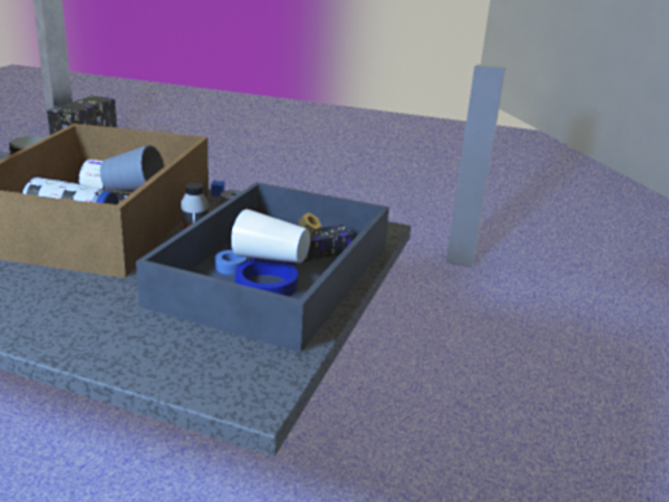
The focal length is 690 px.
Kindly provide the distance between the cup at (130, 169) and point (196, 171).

approximately 0.5 feet

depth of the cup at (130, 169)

approximately 4.0 feet

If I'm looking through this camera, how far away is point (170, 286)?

approximately 3.2 feet

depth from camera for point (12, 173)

approximately 4.0 feet

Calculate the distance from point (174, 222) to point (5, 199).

approximately 1.0 feet

